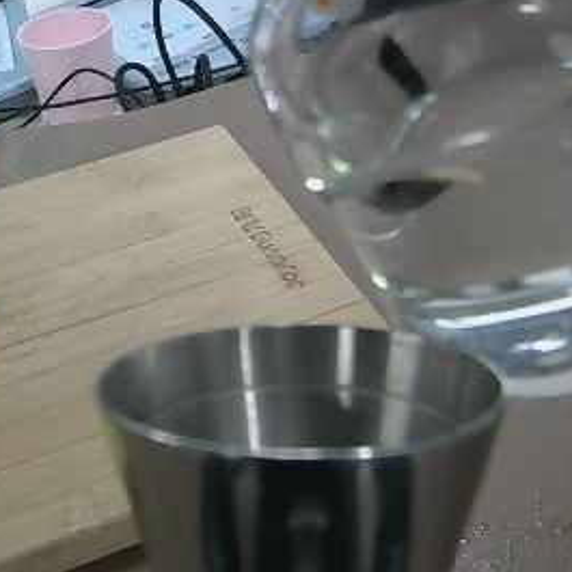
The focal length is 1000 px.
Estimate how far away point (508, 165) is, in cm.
12.4
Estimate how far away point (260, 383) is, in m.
0.132
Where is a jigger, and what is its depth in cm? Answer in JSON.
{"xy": [303, 462], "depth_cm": 9.9}
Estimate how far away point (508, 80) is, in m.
0.127
